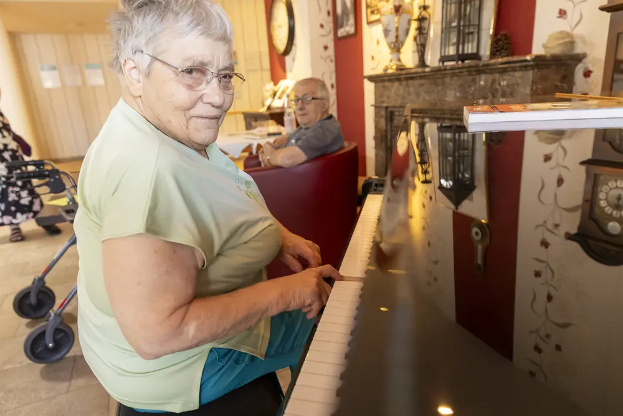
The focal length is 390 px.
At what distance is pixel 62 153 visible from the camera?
8.01 m

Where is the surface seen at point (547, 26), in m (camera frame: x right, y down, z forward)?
(1.28, -0.98, 2.10)

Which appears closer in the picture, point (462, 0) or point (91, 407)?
point (91, 407)

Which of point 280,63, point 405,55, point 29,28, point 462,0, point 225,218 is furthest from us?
point 29,28

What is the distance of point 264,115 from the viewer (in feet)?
15.9

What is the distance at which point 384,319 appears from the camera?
0.53 metres

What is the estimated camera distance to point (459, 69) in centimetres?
237

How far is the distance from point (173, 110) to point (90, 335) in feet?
1.65

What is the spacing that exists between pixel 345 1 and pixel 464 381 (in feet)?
13.7

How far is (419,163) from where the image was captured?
1.40 meters

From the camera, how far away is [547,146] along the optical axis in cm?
122

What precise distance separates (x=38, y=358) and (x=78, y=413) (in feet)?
1.42

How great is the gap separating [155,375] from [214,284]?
8.1 inches

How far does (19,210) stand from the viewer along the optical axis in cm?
309

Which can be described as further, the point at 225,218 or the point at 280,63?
the point at 280,63

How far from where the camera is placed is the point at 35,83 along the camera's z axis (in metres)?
7.54

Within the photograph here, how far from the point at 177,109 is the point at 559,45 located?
2069 mm

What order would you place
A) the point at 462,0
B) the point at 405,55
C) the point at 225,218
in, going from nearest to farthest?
the point at 225,218 < the point at 462,0 < the point at 405,55

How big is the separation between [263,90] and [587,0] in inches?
171

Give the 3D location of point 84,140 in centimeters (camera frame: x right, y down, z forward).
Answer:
(-471, -141, 807)

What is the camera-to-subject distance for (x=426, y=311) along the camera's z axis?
582 mm

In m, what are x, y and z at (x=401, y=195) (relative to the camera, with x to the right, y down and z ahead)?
(0.28, -0.04, 1.21)

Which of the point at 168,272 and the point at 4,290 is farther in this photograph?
the point at 4,290
